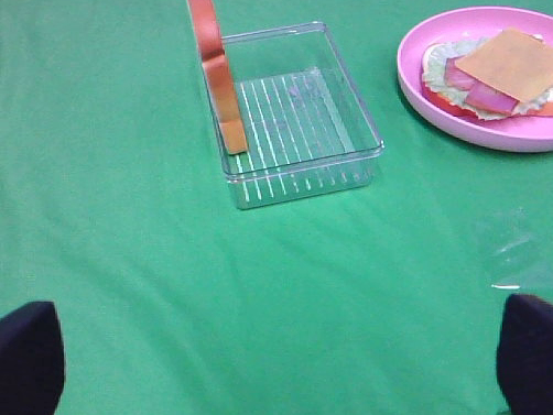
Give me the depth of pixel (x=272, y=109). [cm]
About 54.0 cm
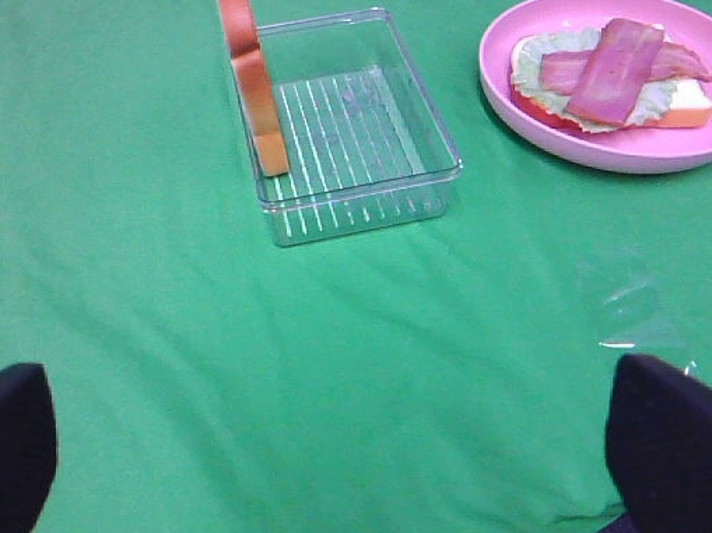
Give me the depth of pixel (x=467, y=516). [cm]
About 35.6 cm
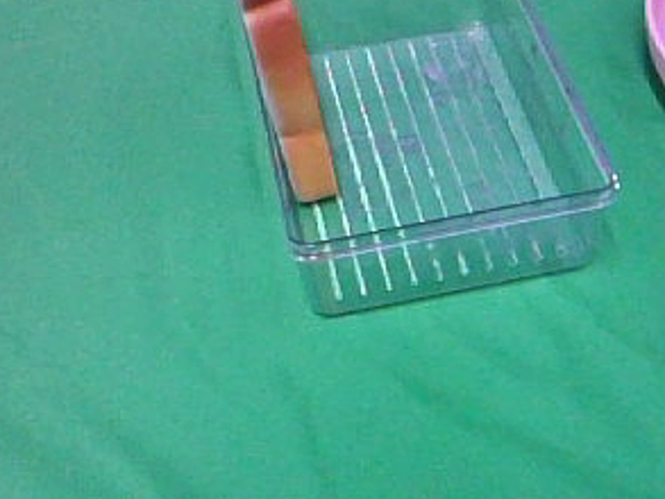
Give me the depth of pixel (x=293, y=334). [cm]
About 45.7 cm
